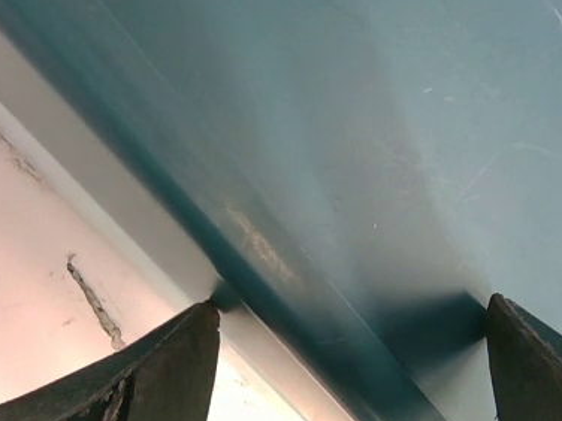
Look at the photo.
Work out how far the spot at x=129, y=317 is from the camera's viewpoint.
26.4 centimeters
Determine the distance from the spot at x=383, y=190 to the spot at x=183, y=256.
4.7 centimeters
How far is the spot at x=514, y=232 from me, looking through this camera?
14.8 centimeters
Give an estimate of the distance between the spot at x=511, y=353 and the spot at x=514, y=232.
4.1 centimeters
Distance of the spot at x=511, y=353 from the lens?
11.8 centimeters
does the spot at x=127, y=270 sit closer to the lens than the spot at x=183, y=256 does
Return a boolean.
False
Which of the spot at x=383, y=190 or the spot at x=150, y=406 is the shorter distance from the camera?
The spot at x=150, y=406
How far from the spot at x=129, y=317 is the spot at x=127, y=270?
2.0 centimeters
